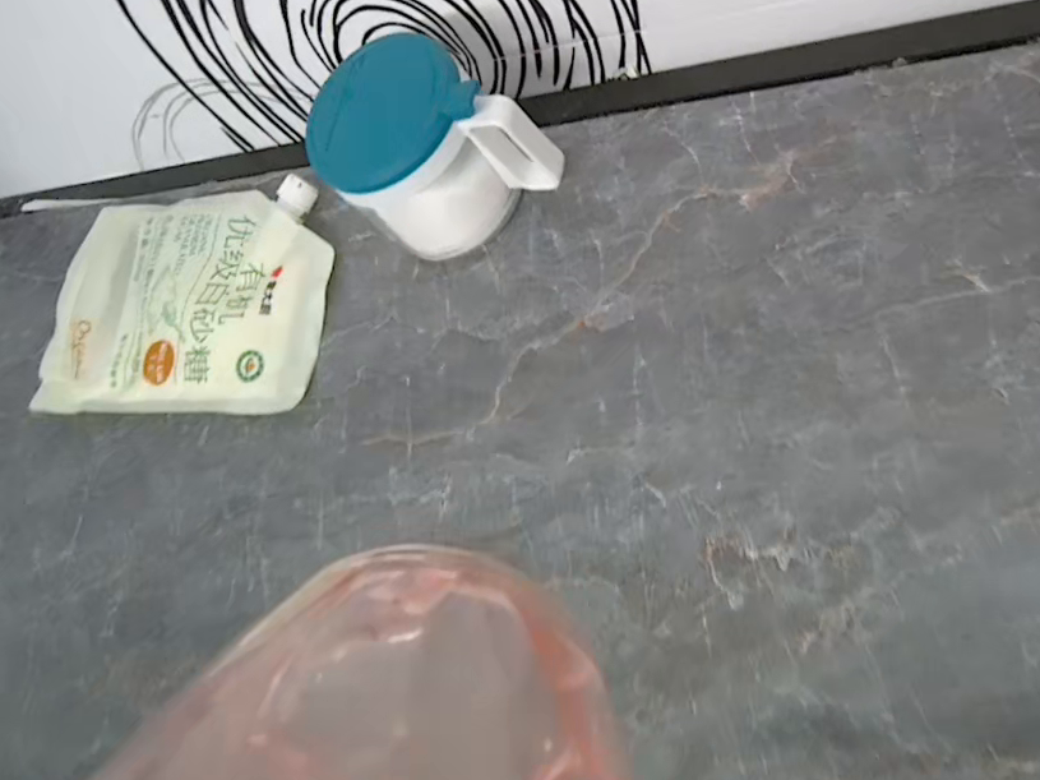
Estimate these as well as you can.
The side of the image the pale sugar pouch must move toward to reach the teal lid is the right.
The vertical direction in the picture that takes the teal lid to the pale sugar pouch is down.
